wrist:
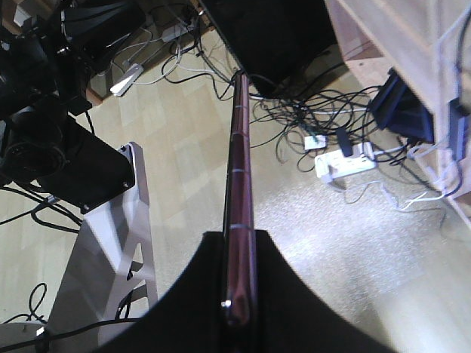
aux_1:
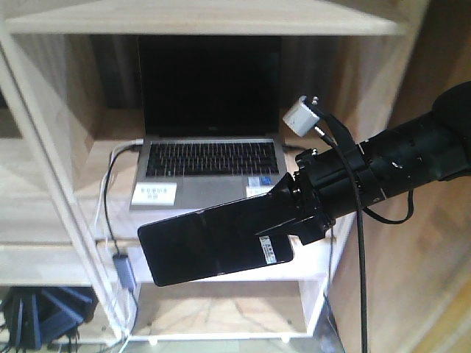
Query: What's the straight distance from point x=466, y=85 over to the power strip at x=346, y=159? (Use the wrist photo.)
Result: ~716 mm
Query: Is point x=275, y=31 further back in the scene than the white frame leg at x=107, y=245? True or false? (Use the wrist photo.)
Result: true
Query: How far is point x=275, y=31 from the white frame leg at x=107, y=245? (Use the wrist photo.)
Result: ~1096 mm
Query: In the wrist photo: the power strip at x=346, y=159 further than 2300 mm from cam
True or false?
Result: false
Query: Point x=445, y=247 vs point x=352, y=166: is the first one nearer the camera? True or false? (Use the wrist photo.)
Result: true
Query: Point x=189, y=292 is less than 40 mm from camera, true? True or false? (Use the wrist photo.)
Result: false
